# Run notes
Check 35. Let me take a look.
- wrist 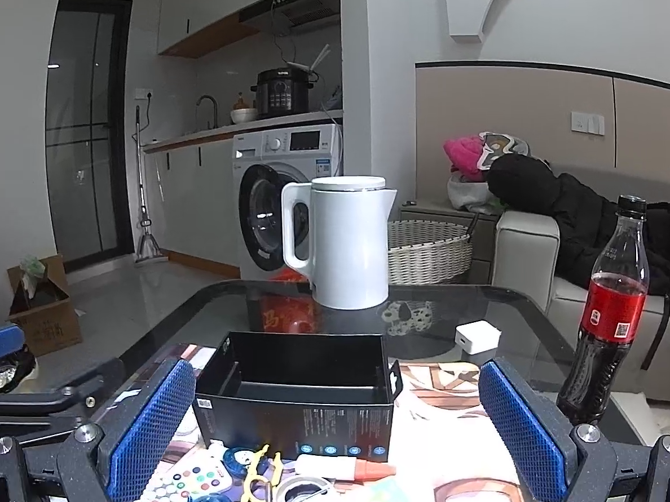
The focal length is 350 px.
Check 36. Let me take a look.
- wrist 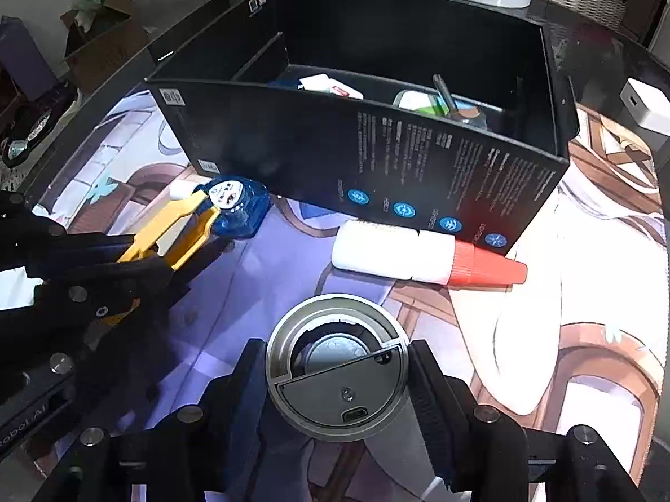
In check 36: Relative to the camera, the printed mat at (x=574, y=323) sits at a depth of 13.8 cm.
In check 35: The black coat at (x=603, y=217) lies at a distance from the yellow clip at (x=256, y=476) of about 129.1 cm.
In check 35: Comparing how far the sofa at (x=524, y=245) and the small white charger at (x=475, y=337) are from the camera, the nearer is the small white charger.
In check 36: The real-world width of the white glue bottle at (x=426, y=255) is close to 2.1 cm.
